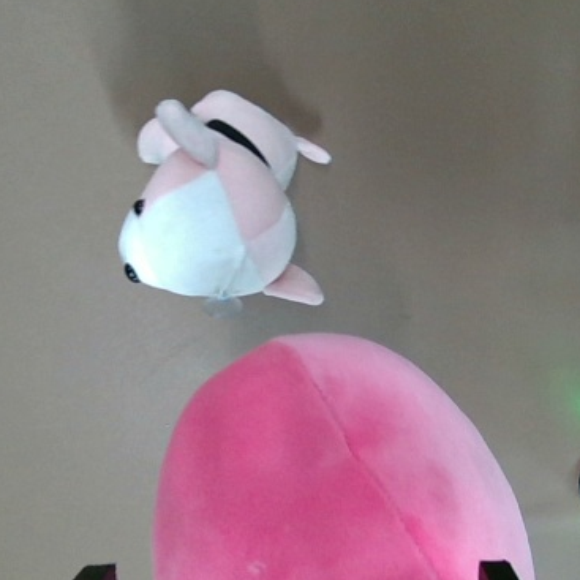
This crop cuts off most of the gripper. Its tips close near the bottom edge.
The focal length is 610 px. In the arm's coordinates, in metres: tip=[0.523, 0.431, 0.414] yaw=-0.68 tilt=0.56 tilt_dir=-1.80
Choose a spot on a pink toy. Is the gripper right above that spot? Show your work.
Pink toy: pixel (210, 228)
Where the gripper would land: (200, 212)
Gap right in the image: about 0.005 m
Gap up in the image: about -0.008 m
Image right, in the arm's axes = (cos(yaw), sin(yaw)) = (cos(-0.68), sin(-0.68)) = (0.778, -0.629)
Image up, in the arm's axes = (-sin(yaw), cos(yaw)) = (0.629, 0.778)
Move = gap right * image right + gap up * image up = 0.005 * (0.778, -0.629) + (-0.008) * (0.629, 0.778) = (-0.001, -0.009) m
Goal = tip + move = (0.523, 0.431) + (-0.001, -0.009) = (0.522, 0.422) m
Distance to move = sqrt((-0.001)^2 + (-0.009)^2) = 0.009 m
Lined up (within 0.02 m)? 0.009 < 0.02, so yes
